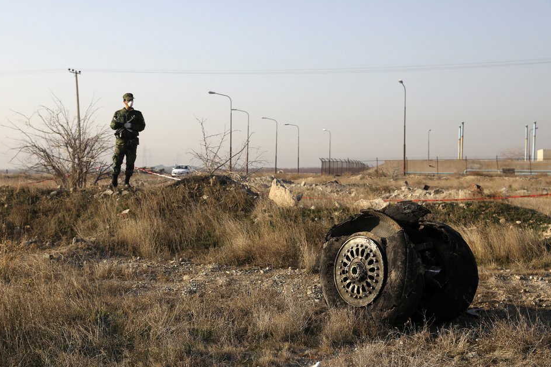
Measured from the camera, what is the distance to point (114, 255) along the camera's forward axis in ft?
29.5

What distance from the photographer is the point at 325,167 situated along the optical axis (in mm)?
57232

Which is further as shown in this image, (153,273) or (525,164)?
(525,164)

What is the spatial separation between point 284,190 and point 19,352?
26.2 feet

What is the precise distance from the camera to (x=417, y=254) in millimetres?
4438

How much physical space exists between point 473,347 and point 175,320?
8.36 feet

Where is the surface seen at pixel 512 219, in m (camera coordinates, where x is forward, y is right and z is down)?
(10.08, 4.54, 0.69)

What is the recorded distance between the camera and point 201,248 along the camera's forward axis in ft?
30.3

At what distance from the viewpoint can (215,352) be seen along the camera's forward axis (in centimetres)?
399

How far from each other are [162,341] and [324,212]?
642cm

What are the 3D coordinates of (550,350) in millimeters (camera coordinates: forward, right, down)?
(4088, 2143, 1300)

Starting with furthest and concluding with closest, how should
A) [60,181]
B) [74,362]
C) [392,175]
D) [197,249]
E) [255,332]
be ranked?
1. [392,175]
2. [60,181]
3. [197,249]
4. [255,332]
5. [74,362]

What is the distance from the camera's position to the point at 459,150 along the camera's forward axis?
219 feet

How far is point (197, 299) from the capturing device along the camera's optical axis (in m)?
5.62

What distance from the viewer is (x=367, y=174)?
4581 cm

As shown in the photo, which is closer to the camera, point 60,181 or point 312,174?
point 60,181

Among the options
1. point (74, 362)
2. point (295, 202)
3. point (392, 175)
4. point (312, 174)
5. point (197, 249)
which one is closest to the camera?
point (74, 362)

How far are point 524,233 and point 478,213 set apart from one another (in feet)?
5.53

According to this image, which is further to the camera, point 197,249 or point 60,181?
point 60,181

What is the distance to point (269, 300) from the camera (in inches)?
213

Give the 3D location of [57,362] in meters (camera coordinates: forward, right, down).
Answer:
(3.70, -1.55, 1.27)

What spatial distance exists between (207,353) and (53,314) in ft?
5.17

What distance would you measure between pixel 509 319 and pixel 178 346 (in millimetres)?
2831
